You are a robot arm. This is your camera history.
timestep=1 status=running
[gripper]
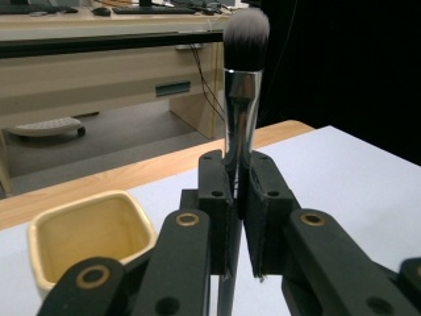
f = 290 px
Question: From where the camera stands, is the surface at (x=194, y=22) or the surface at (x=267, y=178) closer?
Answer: surface at (x=267, y=178)

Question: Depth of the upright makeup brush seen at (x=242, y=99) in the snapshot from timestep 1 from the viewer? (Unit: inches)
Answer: 3.3

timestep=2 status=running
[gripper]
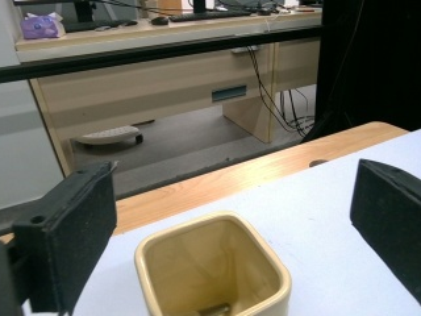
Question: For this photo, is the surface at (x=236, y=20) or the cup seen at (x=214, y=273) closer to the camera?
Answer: cup seen at (x=214, y=273)

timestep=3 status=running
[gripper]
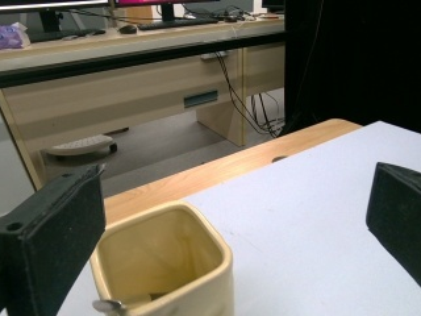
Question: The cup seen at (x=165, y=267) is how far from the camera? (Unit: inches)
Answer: 9.7

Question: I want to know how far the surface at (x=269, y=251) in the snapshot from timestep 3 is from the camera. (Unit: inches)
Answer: 12.6

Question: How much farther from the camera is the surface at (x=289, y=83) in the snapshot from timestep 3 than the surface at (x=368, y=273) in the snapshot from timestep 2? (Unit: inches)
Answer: 48.1

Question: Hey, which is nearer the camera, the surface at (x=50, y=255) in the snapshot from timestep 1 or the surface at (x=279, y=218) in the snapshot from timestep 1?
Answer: surface at (x=279, y=218) in the snapshot from timestep 1

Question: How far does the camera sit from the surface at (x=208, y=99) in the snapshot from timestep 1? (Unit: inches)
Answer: 70.1

